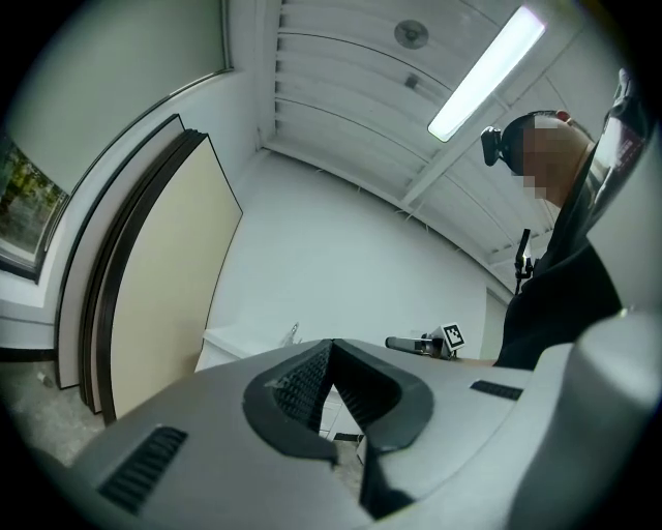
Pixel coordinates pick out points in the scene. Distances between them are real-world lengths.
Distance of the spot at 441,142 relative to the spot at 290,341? Approximately 2.37 m.
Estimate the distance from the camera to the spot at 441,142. Around 1.11 m.
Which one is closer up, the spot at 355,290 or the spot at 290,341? The spot at 290,341.
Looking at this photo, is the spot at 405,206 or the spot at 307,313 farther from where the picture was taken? Farther: the spot at 405,206
